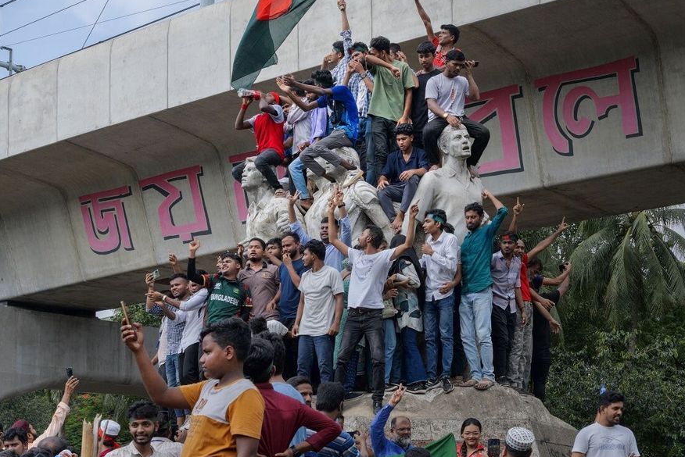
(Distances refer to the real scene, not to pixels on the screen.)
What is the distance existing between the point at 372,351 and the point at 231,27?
625cm

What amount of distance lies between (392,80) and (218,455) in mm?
8756

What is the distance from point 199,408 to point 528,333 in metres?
8.14

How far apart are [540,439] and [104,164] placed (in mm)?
9869

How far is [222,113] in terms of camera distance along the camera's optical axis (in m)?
18.3

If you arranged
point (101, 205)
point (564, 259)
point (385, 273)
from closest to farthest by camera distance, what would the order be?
point (385, 273) < point (101, 205) < point (564, 259)

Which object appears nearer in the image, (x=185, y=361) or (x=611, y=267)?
(x=185, y=361)

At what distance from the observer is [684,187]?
15.9 m

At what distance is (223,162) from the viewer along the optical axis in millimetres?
19587

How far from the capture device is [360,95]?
49.8ft

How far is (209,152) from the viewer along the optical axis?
19.7m

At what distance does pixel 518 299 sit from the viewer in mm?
13414

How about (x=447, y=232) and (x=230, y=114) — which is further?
(x=230, y=114)

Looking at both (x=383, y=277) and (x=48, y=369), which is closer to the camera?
(x=383, y=277)

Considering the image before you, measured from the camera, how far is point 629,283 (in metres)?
36.0

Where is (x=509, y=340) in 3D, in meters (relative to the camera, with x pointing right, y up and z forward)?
(1.74, -1.18, 13.55)

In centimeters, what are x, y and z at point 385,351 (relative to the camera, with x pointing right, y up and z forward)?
(44, -124, 1314)

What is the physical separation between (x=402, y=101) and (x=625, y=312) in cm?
2350

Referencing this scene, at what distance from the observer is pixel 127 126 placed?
738 inches

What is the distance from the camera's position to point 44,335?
23.6 metres

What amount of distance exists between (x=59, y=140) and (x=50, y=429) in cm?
1135

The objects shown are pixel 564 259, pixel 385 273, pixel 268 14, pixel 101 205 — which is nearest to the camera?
pixel 385 273

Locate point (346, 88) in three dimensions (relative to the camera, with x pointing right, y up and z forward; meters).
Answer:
(0.04, 1.60, 14.84)
